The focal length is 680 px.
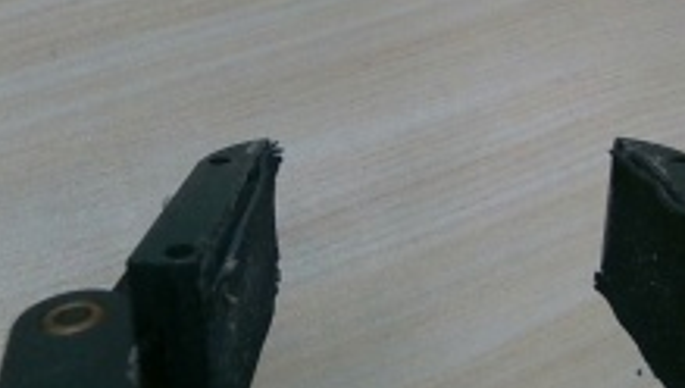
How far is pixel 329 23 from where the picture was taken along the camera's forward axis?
6.85 inches

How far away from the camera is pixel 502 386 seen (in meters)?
0.15

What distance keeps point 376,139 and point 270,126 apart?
1.01 inches

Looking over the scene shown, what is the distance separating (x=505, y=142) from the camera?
169mm

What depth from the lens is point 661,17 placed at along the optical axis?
0.19 meters

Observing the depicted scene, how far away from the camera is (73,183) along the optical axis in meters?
0.15

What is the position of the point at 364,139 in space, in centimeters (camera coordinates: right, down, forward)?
(0.6, -1.4, 16.5)

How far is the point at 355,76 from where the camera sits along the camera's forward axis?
0.17 metres

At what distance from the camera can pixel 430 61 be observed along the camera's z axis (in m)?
0.17

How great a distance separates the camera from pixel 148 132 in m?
0.16

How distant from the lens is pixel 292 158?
0.530 feet

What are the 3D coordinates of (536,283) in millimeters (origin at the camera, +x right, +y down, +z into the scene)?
(46, 21, 159)

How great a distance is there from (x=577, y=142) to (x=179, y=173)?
0.325 feet

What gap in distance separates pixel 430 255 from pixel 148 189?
65 mm

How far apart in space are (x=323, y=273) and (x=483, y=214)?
1.62 inches

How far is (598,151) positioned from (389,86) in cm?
5.7

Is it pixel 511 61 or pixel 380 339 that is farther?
pixel 511 61

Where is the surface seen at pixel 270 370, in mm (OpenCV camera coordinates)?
(-15, 37, 147)

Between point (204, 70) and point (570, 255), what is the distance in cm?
9.9
